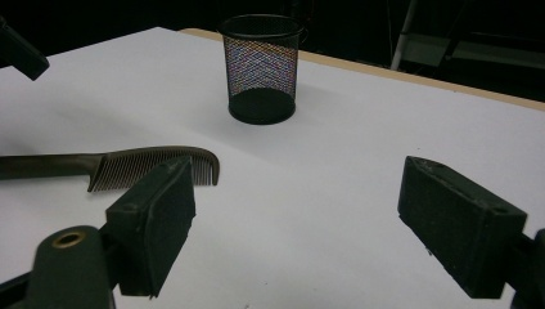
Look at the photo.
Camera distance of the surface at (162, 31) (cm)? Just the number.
59.0
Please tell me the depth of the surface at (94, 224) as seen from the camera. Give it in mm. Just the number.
210
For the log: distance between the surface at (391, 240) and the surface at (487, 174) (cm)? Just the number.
13.3
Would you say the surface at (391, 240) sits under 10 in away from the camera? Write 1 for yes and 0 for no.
1
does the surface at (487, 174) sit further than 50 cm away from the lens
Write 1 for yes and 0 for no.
0
